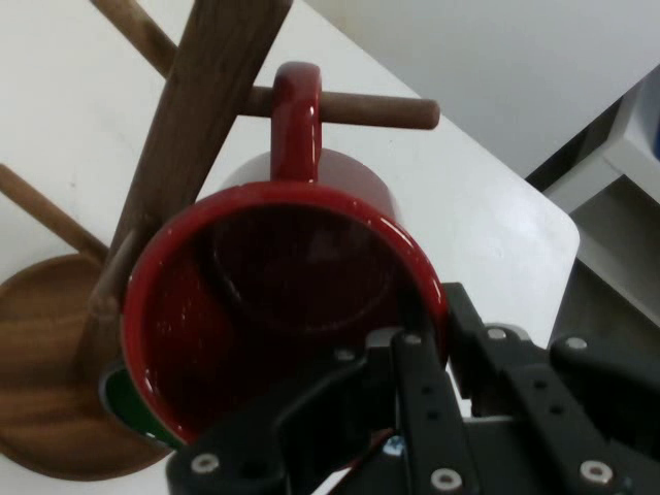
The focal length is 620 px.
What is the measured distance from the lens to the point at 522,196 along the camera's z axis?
0.672 m

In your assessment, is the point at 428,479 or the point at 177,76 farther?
the point at 177,76

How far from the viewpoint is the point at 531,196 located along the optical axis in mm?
679

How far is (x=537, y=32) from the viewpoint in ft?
3.084

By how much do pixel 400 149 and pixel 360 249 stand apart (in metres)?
0.397

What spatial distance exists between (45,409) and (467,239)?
0.395 metres

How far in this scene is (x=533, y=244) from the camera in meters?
0.641

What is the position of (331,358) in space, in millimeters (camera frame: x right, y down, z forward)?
(0, 26, 144)

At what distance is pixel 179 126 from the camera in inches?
7.25

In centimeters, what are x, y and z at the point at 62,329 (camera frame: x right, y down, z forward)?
(-16.3, 5.0, 38.3)

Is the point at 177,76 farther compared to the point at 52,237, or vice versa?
the point at 52,237

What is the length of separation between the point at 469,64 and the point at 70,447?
2.802 ft

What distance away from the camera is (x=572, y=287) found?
1.499m

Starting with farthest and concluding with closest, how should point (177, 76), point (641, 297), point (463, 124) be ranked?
point (641, 297), point (463, 124), point (177, 76)

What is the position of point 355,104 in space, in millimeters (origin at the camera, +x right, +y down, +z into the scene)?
(7, -41, 182)

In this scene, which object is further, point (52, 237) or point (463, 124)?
point (463, 124)

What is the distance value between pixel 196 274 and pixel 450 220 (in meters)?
0.416

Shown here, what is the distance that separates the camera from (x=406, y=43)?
39.56 inches

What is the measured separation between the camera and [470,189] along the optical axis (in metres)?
0.641

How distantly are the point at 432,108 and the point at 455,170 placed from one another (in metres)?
0.477

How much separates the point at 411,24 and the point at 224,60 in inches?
34.46

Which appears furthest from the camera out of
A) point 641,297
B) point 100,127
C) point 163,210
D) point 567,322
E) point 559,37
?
point 567,322

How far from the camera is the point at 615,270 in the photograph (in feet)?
4.225
